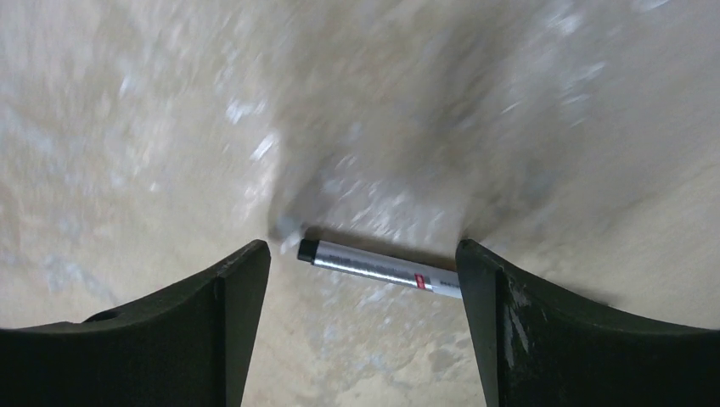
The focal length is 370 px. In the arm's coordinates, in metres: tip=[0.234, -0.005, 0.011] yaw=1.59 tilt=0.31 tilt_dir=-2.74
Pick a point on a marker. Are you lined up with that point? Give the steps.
Marker: at (343, 259)
Where the gripper would land: (364, 263)
Error right in the image ~ -0.008 m
Error up in the image ~ 0.001 m
Image right, in the arm's axes = (cos(yaw), sin(yaw)) = (cos(1.59), sin(1.59)) = (-0.019, 1.000)
Image up, in the arm's axes = (-sin(yaw), cos(yaw)) = (-1.000, -0.019)
Move = error right * image right + error up * image up = -0.008 * (-0.019, 1.000) + 0.001 * (-1.000, -0.019) = (-0.001, -0.008) m
New position = tip + move = (0.234, -0.005) + (-0.001, -0.008) = (0.233, -0.013) m
Distance to move = sqrt((-0.001)**2 + (-0.008)**2) = 0.008 m
Lined up (within 0.02 m)? 0.008 < 0.02, so yes
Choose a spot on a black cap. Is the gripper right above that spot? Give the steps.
Black cap: at (308, 245)
Where the gripper would land: (364, 263)
Error right in the image ~ -0.023 m
Error up in the image ~ 0.006 m
Image right, in the arm's axes = (cos(yaw), sin(yaw)) = (cos(1.59), sin(1.59)) = (-0.019, 1.000)
Image up, in the arm's axes = (-sin(yaw), cos(yaw)) = (-1.000, -0.019)
Move = error right * image right + error up * image up = -0.023 * (-0.019, 1.000) + 0.006 * (-1.000, -0.019) = (-0.006, -0.023) m
New position = tip + move = (0.234, -0.005) + (-0.006, -0.023) = (0.228, -0.028) m
Distance to move = sqrt((-0.006)**2 + (-0.023)**2) = 0.024 m
Lined up (within 0.02 m)? 0.024 >= 0.02, so no
